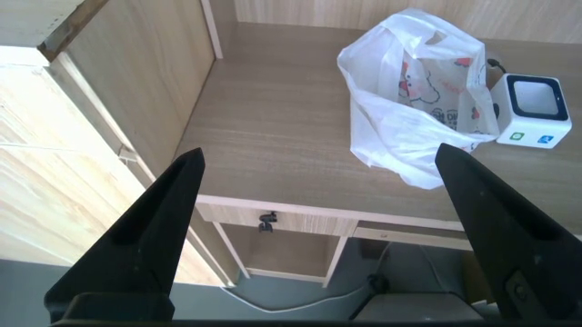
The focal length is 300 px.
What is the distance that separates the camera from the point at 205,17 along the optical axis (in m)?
0.556

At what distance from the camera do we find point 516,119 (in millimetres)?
467

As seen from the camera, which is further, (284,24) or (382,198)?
(284,24)

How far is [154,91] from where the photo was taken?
16.35 inches

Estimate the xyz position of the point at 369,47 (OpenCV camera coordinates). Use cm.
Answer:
(14.5, -22.2, 55.2)

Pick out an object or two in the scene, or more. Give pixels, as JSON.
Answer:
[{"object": "bag", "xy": [410, 100]}]

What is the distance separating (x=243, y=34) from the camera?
2.246ft

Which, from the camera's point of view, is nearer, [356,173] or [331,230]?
[356,173]

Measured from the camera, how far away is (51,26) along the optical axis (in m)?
0.257

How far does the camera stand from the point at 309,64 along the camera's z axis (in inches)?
24.62

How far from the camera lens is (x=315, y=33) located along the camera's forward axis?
0.686 metres

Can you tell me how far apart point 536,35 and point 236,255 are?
86.6 cm

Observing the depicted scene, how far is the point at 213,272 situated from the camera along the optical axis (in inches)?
31.98

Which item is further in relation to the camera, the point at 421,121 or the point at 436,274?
the point at 436,274

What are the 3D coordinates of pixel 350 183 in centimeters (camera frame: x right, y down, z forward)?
(9.3, 2.0, 46.6)

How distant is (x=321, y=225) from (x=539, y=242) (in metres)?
0.459

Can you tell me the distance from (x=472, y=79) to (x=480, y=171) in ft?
1.649

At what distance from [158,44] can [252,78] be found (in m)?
0.214
